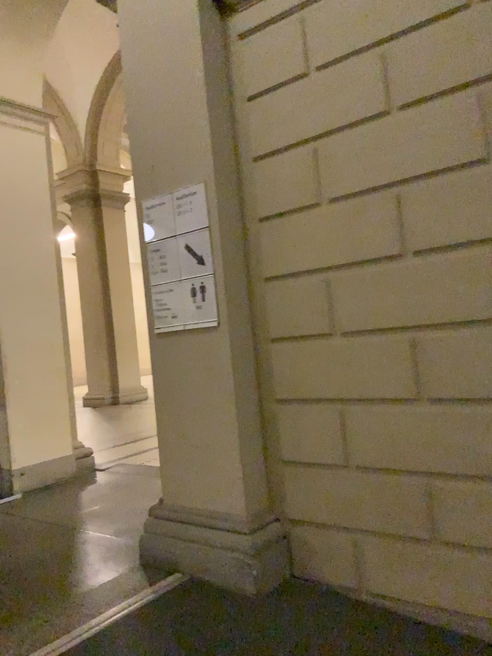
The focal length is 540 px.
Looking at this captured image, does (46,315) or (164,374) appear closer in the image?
(164,374)

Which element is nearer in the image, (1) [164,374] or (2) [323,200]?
(2) [323,200]

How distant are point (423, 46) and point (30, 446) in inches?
158

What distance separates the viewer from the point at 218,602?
7.50 feet

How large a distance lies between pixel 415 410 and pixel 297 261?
0.81 metres

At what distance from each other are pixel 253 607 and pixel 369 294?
1.37m

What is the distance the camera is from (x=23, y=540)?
321 centimetres

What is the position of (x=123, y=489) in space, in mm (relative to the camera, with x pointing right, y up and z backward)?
(-905, -1252, -4043)

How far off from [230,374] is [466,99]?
4.74ft

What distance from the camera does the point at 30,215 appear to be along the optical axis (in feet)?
15.3

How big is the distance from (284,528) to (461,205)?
158cm

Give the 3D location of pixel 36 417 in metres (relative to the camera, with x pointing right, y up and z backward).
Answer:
(-1.73, -0.80, -4.52)

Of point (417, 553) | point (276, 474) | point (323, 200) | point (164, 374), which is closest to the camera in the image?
point (417, 553)

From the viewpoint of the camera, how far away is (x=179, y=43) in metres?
2.60

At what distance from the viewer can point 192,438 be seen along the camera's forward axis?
8.70 feet

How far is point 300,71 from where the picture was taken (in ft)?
7.81

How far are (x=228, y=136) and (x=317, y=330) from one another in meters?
1.03

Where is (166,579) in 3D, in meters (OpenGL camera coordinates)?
(-0.36, -1.17, -2.48)

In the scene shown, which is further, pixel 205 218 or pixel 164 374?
pixel 164 374

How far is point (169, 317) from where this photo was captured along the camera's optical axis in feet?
8.84

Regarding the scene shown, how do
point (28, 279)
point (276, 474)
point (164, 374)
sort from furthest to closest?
point (28, 279), point (164, 374), point (276, 474)

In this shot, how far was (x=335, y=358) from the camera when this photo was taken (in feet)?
7.64

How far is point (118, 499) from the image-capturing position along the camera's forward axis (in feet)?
12.6
